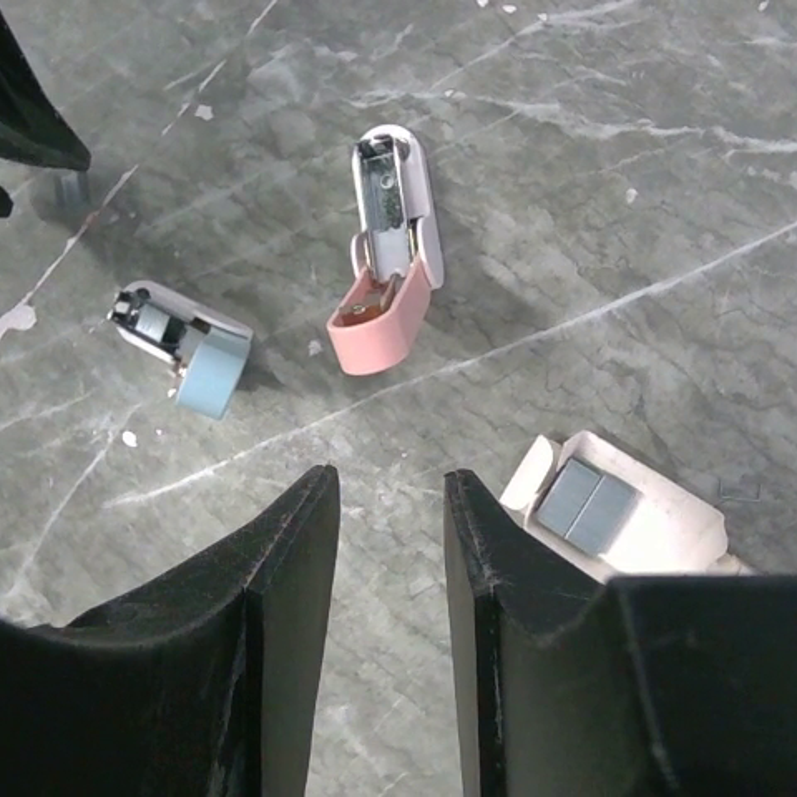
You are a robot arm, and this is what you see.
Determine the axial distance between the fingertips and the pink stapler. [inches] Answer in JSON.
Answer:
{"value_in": 4.8}
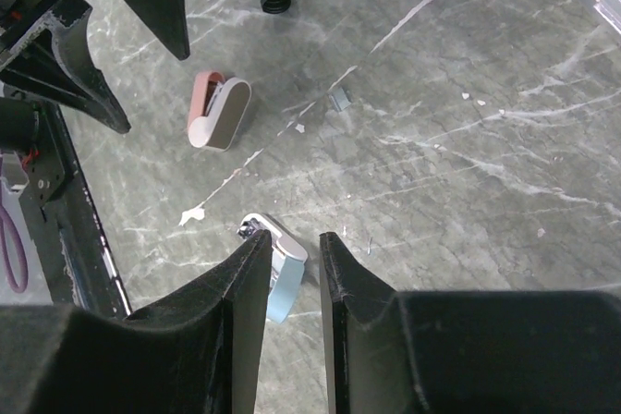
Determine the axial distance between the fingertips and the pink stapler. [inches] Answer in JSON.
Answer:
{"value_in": 7.1}
